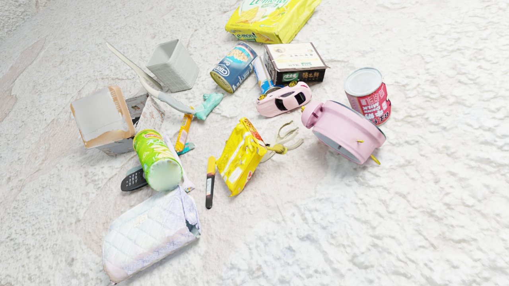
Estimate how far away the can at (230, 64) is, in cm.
90.8
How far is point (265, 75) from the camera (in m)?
0.810
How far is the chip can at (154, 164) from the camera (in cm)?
78.9
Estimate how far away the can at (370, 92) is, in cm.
64.3
